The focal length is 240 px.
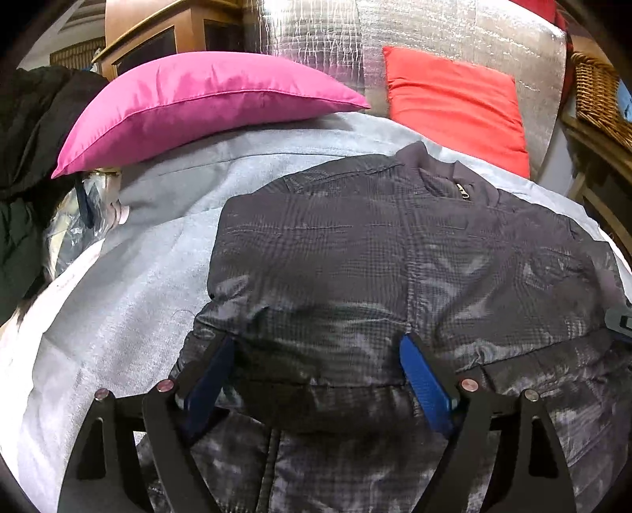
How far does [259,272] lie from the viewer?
137mm

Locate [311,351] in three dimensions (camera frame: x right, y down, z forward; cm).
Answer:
(-0.1, 3.9, 11.4)

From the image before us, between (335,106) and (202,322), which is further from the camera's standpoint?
(335,106)

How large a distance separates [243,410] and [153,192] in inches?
14.23

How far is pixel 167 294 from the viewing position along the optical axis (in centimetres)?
17.4

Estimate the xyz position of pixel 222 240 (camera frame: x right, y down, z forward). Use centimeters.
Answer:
(-6.3, -2.1, 15.9)

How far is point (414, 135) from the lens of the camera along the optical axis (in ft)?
1.194

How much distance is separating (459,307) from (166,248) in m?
0.260

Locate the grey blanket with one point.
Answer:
(138, 276)

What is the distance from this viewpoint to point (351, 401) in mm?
101

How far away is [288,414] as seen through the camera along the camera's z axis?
9.8 cm

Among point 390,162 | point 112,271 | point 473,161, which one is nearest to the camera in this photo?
point 112,271

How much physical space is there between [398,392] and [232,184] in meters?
0.295

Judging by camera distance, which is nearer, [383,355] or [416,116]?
[383,355]

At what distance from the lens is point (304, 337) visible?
0.117 m

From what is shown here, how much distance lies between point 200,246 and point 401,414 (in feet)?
0.694

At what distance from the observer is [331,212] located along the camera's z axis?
0.176m

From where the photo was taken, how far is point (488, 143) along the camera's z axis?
0.419 meters
